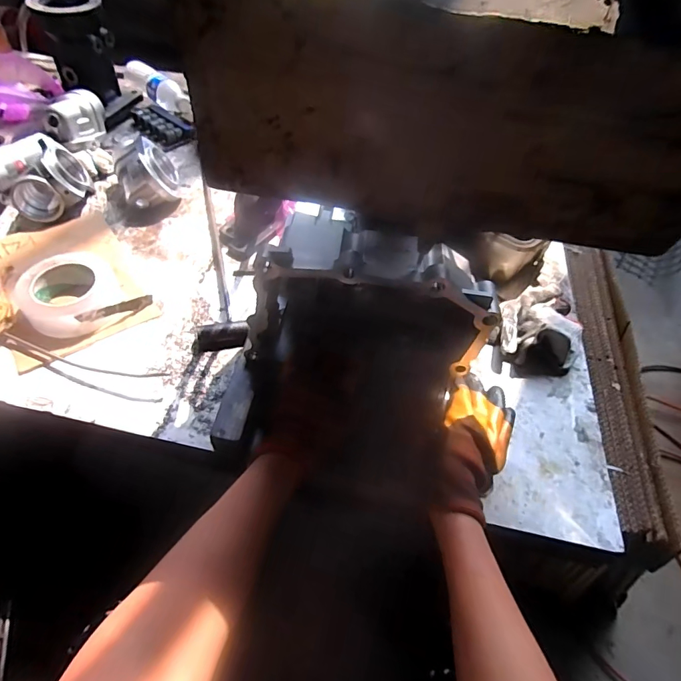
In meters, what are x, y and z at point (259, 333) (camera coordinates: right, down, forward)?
(-0.085, -0.008, 0.453)

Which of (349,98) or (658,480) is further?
(658,480)

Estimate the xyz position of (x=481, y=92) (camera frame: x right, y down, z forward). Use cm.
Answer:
(6.4, -11.3, 19.6)

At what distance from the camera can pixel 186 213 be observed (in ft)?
2.498

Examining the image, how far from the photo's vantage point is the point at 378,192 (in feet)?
0.836

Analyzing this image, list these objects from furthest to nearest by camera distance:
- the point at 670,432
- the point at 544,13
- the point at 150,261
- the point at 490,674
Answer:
the point at 670,432 > the point at 150,261 > the point at 490,674 > the point at 544,13

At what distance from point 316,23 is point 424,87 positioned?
55 mm

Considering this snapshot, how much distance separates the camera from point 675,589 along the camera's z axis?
0.945 m

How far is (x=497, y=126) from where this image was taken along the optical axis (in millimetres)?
209

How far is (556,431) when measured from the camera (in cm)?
56.1

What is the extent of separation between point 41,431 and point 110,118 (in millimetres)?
660

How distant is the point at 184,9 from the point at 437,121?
124 millimetres

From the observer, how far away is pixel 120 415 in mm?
520

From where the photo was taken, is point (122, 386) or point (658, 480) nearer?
point (122, 386)

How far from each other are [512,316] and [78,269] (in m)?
0.628

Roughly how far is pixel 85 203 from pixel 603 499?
2.912 feet

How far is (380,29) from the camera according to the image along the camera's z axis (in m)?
0.178

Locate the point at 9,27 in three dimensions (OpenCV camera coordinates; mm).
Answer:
(-1351, -1280, 1698)

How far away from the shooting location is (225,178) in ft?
0.829

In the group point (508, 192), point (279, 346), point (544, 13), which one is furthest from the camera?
point (279, 346)

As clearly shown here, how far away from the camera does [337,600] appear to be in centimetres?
56.5

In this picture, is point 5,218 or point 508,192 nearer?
point 508,192

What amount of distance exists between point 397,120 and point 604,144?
0.099m
